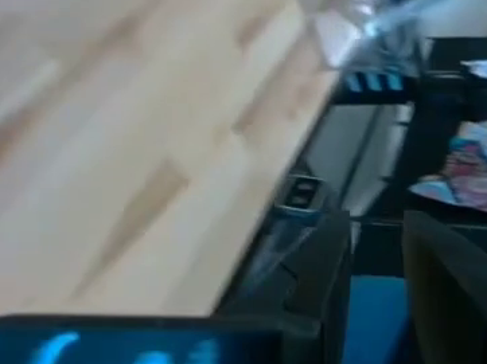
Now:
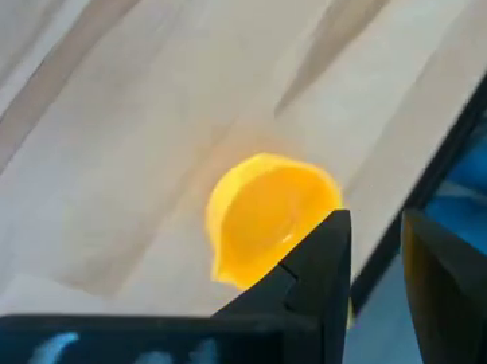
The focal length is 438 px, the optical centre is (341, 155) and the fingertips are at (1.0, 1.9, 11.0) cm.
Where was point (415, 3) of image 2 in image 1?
[195, 194]
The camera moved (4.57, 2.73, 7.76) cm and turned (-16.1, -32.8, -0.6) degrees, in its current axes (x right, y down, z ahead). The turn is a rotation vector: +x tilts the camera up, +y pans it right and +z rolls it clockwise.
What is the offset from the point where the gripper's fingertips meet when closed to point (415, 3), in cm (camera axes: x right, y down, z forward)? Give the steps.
Same point in image 1: (195, 194)
Lens distortion: small
With the camera's turn undone = (195, 194) rotated by (16.1, 32.8, 0.6) degrees = (455, 67)
Disparity in y = 67 - 3 = 64 px
Pixels from centre = 67 - 155 = -88 px
Depth = (focal length * move down - pixels from centre * move ahead) / disparity = (438 * 2.73 - (-88) * 7.76) / 64 = (1195.74 - (-682.88)) / 64 = 1878.62 / 64 = 29.4 cm
Right of the camera = (x - centre x) * depth / focal length = (415 - 341) * 29.4 / 438 = 5.0 cm
Down from the camera = (y - centre y) * depth / focal length = (3 - 155) * 29.4 / 438 = -10.2 cm
From the fingertips = (right, down, depth) - fingertips = (5.0, -10.2, 29.4) - (1.0, 1.9, 11.0) = (4.0, -12.1, 18.4) cm
Would the fingertips close on that exact spot? no
